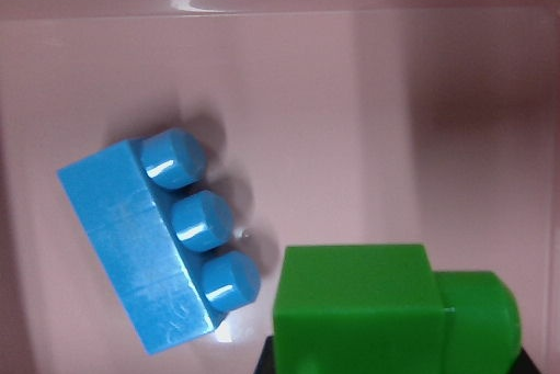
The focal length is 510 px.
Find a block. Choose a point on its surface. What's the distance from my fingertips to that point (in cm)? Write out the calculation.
Where the fingertips would meet: pixel (390, 360), depth ≈ 16.0 cm
Block: pixel (157, 236), depth ≈ 23.4 cm
Forward = object depth - fingertip depth = 23.4 - 16.0 = 7.4 cm
Right of the fingertips ≈ -10.2 cm
Down from the fingertips ≈ -3.0 cm
Straight-line distance = sqrt(forward^2 + right^2 + down^2) = sqrt(7.4^2 + (-10.2)^2 + (-3.0)^2) = 13.0 cm
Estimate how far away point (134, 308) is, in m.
0.242
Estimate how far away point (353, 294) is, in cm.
11.7
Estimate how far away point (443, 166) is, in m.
0.259
